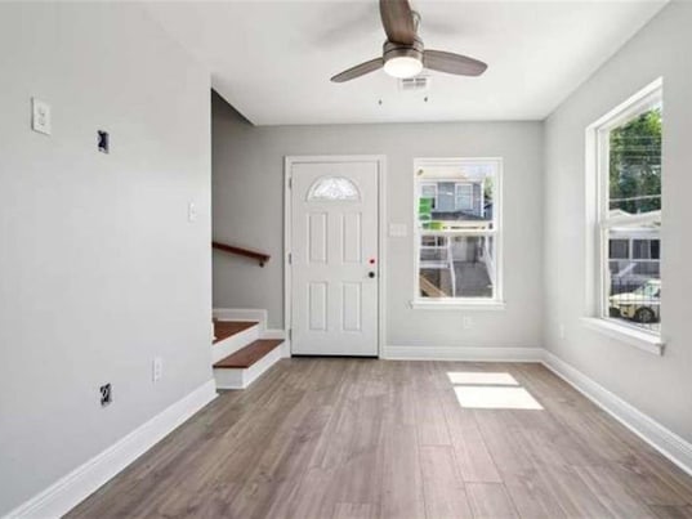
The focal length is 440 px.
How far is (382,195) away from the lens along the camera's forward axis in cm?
447

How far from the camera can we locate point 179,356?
287 cm

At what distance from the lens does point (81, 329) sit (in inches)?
78.6

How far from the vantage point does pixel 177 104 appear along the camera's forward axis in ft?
9.32

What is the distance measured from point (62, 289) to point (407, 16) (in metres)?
1.93

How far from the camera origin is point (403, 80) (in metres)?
3.23

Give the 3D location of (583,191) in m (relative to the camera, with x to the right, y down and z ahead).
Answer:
(1.81, -0.52, 3.29)

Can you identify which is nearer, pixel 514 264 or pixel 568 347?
pixel 568 347

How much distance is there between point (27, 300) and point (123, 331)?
0.63m

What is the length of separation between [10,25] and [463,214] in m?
3.70

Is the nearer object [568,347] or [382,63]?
[382,63]

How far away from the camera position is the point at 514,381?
11.8 ft

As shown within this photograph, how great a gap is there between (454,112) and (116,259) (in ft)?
10.3

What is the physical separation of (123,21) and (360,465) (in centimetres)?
252

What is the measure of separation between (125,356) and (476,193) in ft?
11.2

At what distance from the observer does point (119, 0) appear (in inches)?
89.3

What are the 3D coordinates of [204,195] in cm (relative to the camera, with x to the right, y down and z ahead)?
(-100, -46, 322)

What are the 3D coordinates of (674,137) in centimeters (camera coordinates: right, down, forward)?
(168, -63, 218)

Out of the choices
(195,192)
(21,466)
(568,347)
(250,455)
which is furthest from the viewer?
(568,347)

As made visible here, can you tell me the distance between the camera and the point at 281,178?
4615 mm

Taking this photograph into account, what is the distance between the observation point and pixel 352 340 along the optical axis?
454 cm

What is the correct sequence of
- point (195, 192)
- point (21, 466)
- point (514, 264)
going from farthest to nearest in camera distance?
1. point (514, 264)
2. point (195, 192)
3. point (21, 466)

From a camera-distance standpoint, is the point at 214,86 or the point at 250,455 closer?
the point at 250,455
